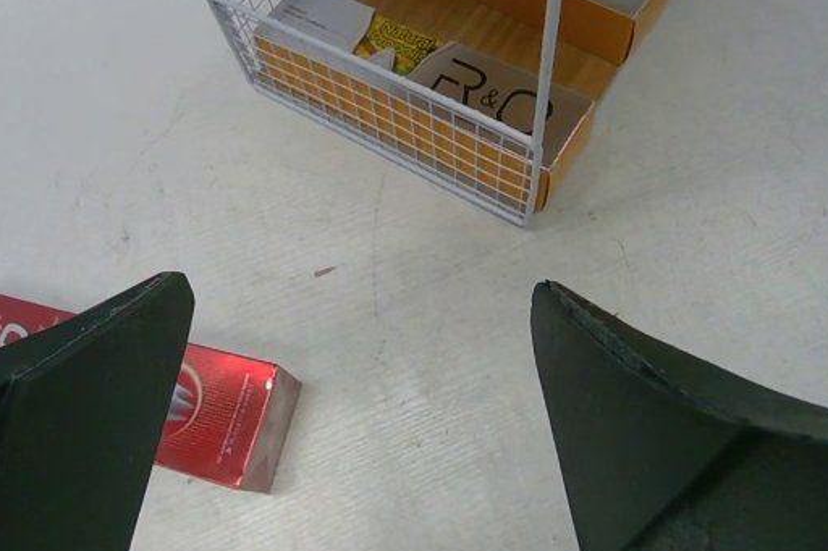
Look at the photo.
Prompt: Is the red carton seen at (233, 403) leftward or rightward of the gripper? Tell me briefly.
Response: With the gripper as reference, the red carton seen at (233, 403) sits to the left.

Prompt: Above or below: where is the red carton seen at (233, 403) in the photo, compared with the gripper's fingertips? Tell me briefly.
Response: In the photo, the red carton seen at (233, 403) is below the gripper's fingertips.

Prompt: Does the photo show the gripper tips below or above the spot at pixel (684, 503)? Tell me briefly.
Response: The gripper tips appear above the spot at pixel (684, 503) in the photo.

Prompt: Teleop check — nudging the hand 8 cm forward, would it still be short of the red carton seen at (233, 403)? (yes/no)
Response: No

